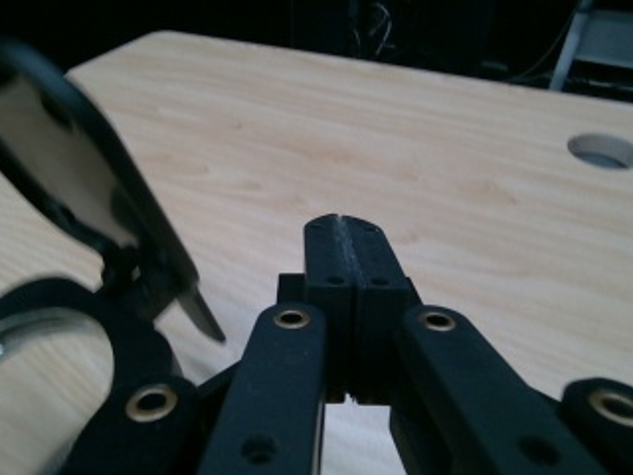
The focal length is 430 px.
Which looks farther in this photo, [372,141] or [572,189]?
[372,141]

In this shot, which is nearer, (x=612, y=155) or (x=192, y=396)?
(x=192, y=396)

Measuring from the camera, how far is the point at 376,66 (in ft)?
1.527

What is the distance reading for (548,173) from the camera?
31.5 cm

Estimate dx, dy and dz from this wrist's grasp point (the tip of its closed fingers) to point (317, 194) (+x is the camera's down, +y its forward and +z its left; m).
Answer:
(-0.037, 0.196, 0.005)

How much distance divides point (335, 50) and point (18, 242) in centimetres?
146.5

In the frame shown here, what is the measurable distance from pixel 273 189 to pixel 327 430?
0.589ft

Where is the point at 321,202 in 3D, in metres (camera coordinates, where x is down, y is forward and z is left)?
(-0.024, 0.302, -0.003)

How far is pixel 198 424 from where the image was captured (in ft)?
0.188

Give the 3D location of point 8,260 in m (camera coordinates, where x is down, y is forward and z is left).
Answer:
(0.015, 0.275, 0.203)

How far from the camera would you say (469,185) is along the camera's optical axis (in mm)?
309

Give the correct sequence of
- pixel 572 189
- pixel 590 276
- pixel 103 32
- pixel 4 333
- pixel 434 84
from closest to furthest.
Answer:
pixel 4 333 → pixel 590 276 → pixel 572 189 → pixel 434 84 → pixel 103 32

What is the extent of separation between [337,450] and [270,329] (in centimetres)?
13.6

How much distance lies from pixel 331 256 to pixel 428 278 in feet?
0.555

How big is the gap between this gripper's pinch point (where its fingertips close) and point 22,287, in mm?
111

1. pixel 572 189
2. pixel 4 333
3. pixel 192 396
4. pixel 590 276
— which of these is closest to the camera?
pixel 192 396

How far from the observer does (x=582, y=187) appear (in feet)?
0.993

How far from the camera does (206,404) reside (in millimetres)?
63

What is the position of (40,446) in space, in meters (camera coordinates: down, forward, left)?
(0.093, 0.187, 0.124)

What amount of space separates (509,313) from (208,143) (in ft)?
0.884

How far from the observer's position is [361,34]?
1887 mm

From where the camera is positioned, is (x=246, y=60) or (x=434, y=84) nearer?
(x=434, y=84)

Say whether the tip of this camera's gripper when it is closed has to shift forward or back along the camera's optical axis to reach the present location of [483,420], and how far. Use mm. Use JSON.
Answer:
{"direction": "back", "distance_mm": 61}

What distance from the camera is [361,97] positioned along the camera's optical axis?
1.361 ft

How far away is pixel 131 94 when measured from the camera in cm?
44.9

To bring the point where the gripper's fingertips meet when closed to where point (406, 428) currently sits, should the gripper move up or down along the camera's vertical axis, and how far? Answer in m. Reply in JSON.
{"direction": "down", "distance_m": 0.026}

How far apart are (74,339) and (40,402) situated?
0.115 feet
